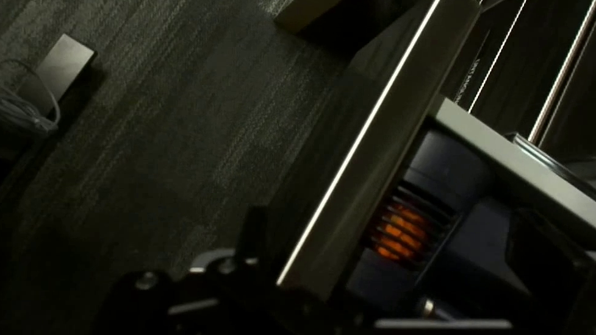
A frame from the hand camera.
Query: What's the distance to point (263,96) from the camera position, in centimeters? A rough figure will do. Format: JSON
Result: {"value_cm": 104}
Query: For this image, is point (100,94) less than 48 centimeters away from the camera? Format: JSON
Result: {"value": false}
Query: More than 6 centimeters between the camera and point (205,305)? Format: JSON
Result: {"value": true}
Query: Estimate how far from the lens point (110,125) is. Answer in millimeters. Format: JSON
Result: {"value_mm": 962}
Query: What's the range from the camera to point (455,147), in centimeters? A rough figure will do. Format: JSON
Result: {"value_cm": 20}
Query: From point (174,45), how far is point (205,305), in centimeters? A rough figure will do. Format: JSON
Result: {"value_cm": 98}
